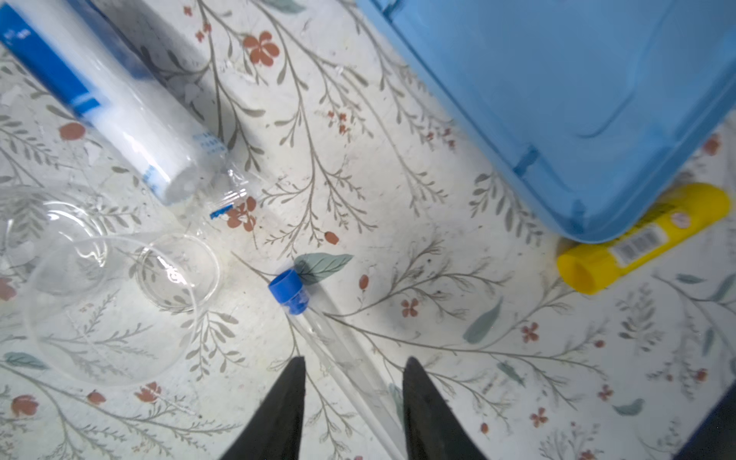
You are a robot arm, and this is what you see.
camera depth of the yellow tube near 645,238 - 5.8 inches.
true distance the yellow tube near 645,238 to the spot at pixel 245,184 - 8.7 inches.
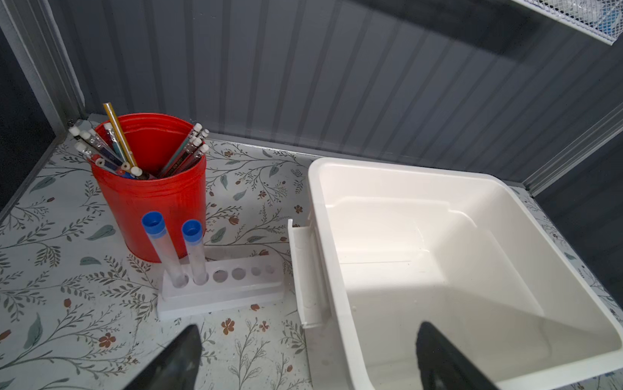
camera depth of the red cup near 152,196 - 9.9 inches.
true distance the white rack near 218,284 to the red cup near 152,196 - 4.8 inches.
